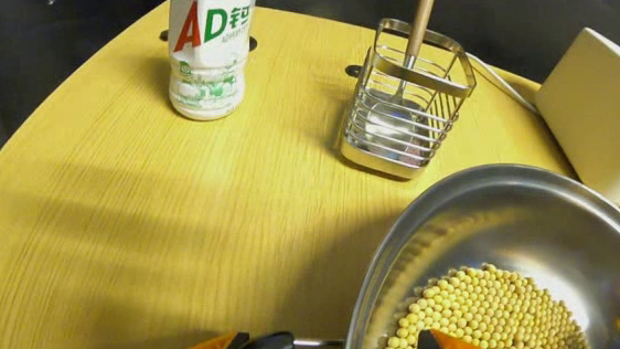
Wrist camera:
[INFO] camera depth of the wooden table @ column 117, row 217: 20.2 centimeters
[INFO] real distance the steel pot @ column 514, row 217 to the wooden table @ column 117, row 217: 26.7 centimeters
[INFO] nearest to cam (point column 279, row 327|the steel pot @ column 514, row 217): point column 279, row 327
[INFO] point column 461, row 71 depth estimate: 25.2 centimeters
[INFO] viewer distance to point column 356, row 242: 23.0 centimeters
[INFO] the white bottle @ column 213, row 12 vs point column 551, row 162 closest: the white bottle @ column 213, row 12
